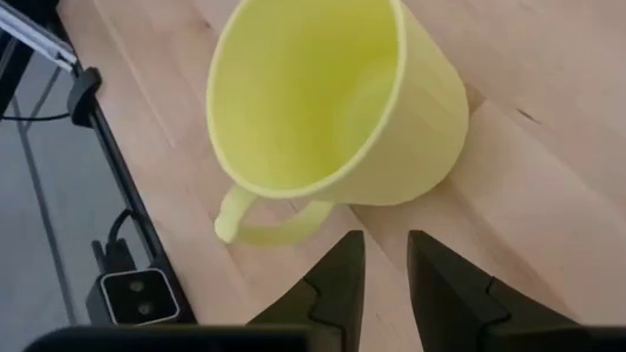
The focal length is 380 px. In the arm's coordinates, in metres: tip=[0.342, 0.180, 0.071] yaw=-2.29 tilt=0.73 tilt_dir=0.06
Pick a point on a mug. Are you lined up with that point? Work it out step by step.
Mug: at (338, 101)
Going straight down, the gripper lands at: (469, 238)
Gap right in the picture ≈ -0.056 m
Gap up in the picture ≈ 0.069 m
Picture right, in the arm's axes = (cos(yaw), sin(yaw)) = (cos(-2.29), sin(-2.29)) = (-0.659, -0.752)
Picture up, in the arm's axes = (-sin(yaw), cos(yaw)) = (0.752, -0.659)
Move = gap right × picture right + gap up × picture up = -0.056 × (-0.659, -0.752) + 0.069 × (0.752, -0.659) = (0.089, -0.003) m
Goal = tip + move = (0.342, 0.180) + (0.089, -0.003) = (0.431, 0.177) m
Length of the move = √(0.089² + (-0.003)²) = 0.089 m
Lined up (within 0.02 m)? 0.089 ≥ 0.02, so no
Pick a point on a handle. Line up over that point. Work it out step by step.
Handle: at (231, 234)
Going straight down, the gripper lands at: (469, 238)
Gap right in the picture ≈ -0.074 m
Gap up in the picture ≈ 0.003 m
Picture right, in the arm's axes = (cos(yaw), sin(yaw)) = (cos(-2.29), sin(-2.29)) = (-0.659, -0.752)
Picture up, in the arm's axes = (-sin(yaw), cos(yaw)) = (0.752, -0.659)
Move = gap right × picture right + gap up × picture up = -0.074 × (-0.659, -0.752) + 0.003 × (0.752, -0.659) = (0.051, 0.054) m
Goal = tip + move = (0.342, 0.180) + (0.051, 0.054) = (0.393, 0.234) m
Length of the move = √(0.051² + 0.054²) = 0.074 m
Lined up to begin with (within 0.02 m)? 0.074 ≥ 0.02, so no
